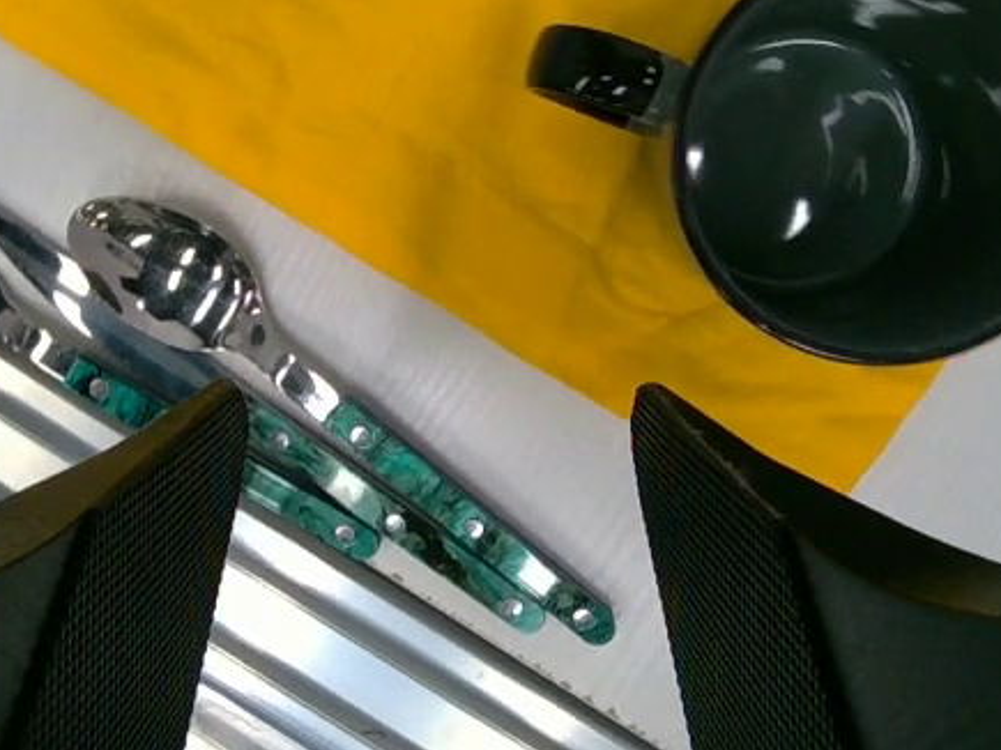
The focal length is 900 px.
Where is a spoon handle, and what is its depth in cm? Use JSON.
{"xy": [541, 578], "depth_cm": 28.6}
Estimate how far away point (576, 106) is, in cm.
21.9
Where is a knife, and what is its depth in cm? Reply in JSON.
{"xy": [166, 371], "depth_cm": 29.6}
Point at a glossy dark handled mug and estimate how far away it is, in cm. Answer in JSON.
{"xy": [893, 127], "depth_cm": 24.9}
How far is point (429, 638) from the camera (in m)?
0.301
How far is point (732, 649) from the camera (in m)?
0.095
